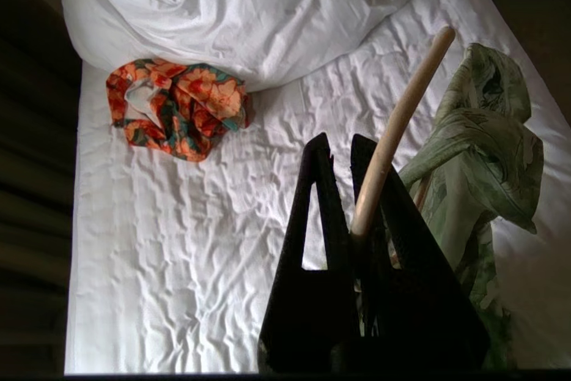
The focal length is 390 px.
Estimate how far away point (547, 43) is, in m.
1.448
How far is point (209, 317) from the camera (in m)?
0.811
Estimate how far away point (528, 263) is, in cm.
66.1
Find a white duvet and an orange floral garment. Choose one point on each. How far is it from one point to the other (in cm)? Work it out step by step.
White duvet: pixel (181, 221), depth: about 92.3 cm
Orange floral garment: pixel (198, 98), depth: about 92.2 cm
Difference in the image plane: about 29.0 cm
Depth difference = 92.3 - 92.2 = 0.1 cm
Distance = sqrt(difference in the image plane^2 + depth difference^2) = sqrt(29.0^2 + 0.1^2) = 29.0 cm
